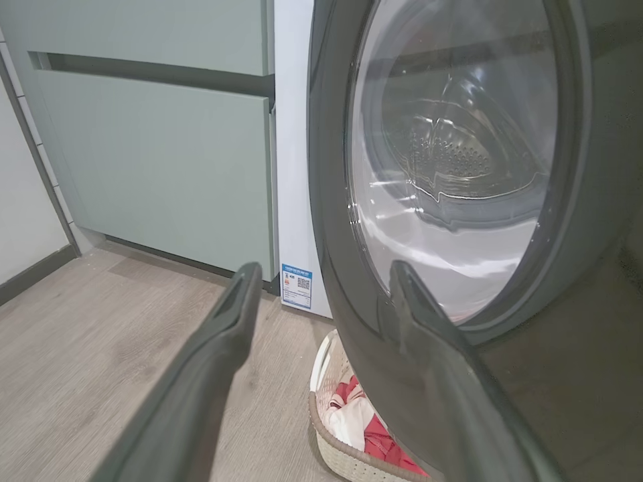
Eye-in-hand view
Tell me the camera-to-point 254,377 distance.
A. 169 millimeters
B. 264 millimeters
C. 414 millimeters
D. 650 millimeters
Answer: D. 650 millimeters
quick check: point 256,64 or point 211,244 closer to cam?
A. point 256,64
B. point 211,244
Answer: A. point 256,64
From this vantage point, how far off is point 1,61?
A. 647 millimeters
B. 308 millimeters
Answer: A. 647 millimeters
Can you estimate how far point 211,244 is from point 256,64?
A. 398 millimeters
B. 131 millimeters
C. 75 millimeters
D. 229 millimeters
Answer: A. 398 millimeters
